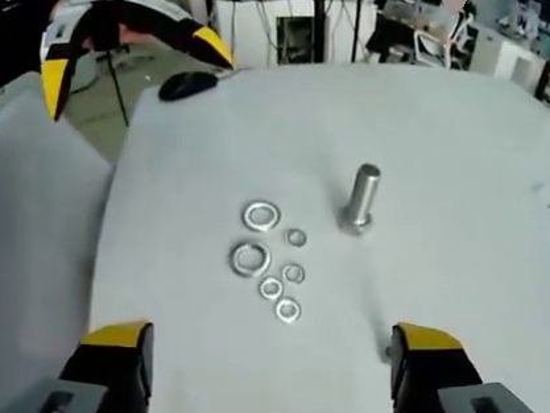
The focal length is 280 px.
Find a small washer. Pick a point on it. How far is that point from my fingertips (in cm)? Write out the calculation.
Where the fingertips would meet: at (270, 333), depth ≈ 12.5 cm
Small washer: at (259, 226), depth ≈ 25.6 cm
Ahead = object depth - fingertip depth = 25.6 - 12.5 = 13.1 cm
Right of the fingertips ≈ -0.6 cm
Down from the fingertips ≈ -4.3 cm
Straight-line distance = √(ahead² + right² + down²) = √(13.1² + (-0.6)² + (-4.3)²) = 13.8 cm
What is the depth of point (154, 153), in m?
0.348
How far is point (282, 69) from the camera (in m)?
0.527
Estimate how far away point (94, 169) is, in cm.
30.9
